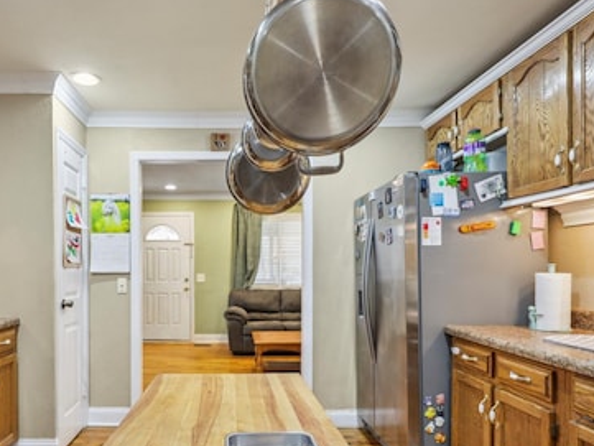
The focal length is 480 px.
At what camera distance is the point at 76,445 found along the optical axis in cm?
300

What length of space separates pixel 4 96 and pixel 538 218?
10.6 ft

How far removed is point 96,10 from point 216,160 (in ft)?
5.45

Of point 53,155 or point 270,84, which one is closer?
point 270,84

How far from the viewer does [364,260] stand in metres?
3.33

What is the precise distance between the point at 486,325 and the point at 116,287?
2.53 m

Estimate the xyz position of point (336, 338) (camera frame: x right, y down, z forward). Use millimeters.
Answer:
(282, 892, 3712)

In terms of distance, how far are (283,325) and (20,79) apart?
14.4 feet

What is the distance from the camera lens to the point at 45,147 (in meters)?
2.89

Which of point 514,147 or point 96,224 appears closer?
point 514,147

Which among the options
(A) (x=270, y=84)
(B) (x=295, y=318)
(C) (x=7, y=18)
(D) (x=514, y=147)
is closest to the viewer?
(A) (x=270, y=84)

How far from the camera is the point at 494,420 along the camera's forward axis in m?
2.28

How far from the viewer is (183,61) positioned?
2.82 m

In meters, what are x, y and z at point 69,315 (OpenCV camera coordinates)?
(-1.58, 0.64, 3.10)

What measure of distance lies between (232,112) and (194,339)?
469 cm

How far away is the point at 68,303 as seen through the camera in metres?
3.03

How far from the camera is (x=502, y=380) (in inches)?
88.0

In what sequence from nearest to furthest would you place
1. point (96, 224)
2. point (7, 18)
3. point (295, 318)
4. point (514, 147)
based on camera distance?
1. point (7, 18)
2. point (514, 147)
3. point (96, 224)
4. point (295, 318)

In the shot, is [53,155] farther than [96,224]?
No

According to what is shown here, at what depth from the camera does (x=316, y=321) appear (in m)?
3.70

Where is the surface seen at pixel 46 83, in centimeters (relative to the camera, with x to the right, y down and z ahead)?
(-157, -88, 290)

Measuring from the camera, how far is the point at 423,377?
267 cm

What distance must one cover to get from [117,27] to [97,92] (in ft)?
3.10
